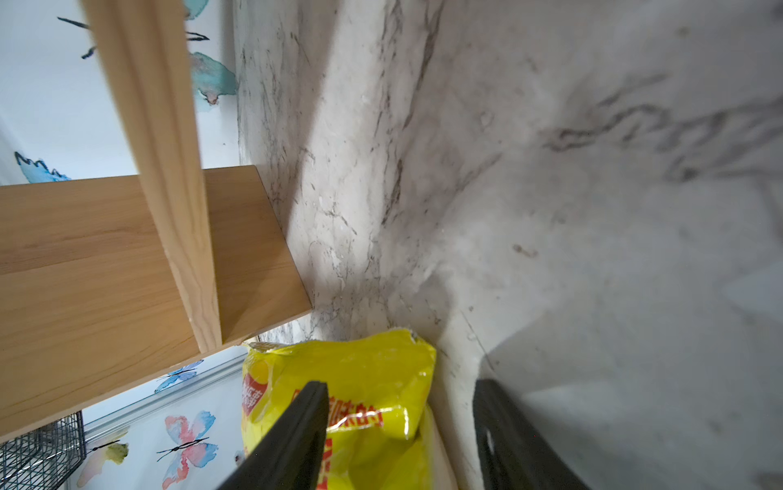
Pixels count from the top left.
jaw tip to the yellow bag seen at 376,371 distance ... 0.012 metres.
